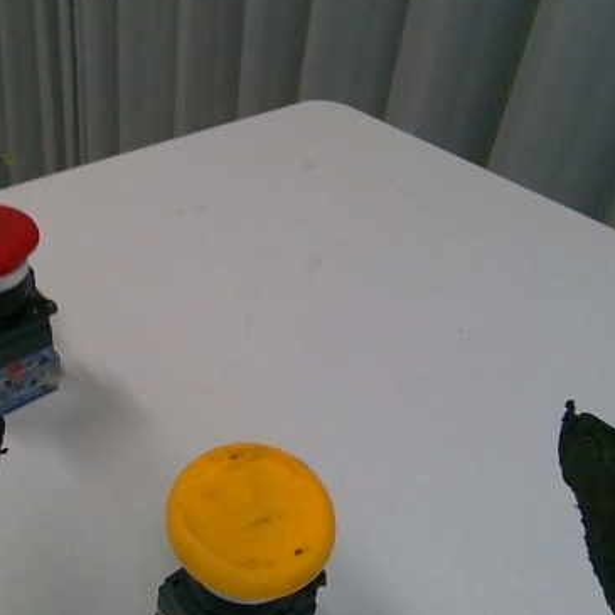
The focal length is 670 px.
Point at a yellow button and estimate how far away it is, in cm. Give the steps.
Pixel: (250, 516)
Edges: (167, 523), (334, 523)
Size in the image = 334 - 167 = 167 px
Physical size ≈ 3.8 cm
Depth = focal length × physical size / size in the image = 670 × 3.8 / 167 = 15.2 cm
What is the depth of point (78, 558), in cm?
22.4
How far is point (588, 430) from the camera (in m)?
0.093
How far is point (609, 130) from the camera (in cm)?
65.1
